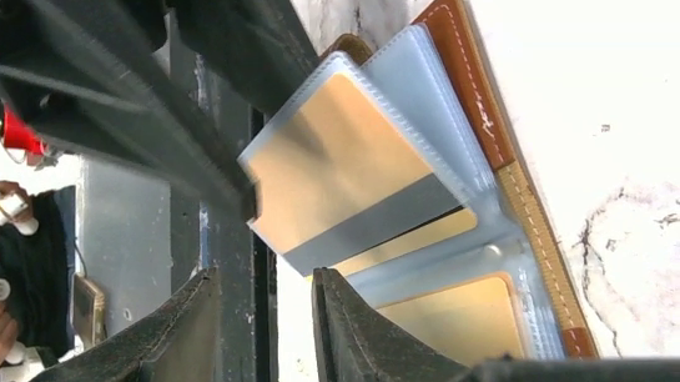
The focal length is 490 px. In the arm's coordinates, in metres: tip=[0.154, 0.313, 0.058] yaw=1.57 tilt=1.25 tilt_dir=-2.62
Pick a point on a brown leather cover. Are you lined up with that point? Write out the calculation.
Brown leather cover: pixel (446, 18)
Going straight down, the gripper lands at: (362, 276)
Offset right in the image ≈ 0.039 m
Offset up in the image ≈ 0.077 m
Image right, in the arm's axes = (cos(yaw), sin(yaw)) = (cos(1.57), sin(1.57)) = (0.001, 1.000)
Image up, in the arm's axes = (-sin(yaw), cos(yaw)) = (-1.000, 0.001)
Move = offset right × image right + offset up × image up = 0.039 × (0.001, 1.000) + 0.077 × (-1.000, 0.001) = (-0.077, 0.039) m
Goal = tip + move = (0.154, 0.313) + (-0.077, 0.039) = (0.077, 0.352) m
Length of the move = √((-0.077)² + 0.039²) = 0.086 m
Lined up (within 0.02 m)? 0.086 ≥ 0.02, so no
